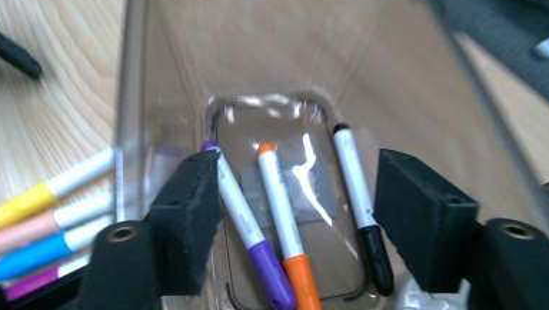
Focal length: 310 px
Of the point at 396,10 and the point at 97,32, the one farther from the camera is the point at 97,32.
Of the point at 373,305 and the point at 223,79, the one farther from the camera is the point at 223,79.
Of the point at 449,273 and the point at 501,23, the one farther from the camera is the point at 501,23.
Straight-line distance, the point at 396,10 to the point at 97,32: 27.6 cm.
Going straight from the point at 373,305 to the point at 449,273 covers 16.8 cm.
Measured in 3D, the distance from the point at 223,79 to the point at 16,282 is 20.3 cm.
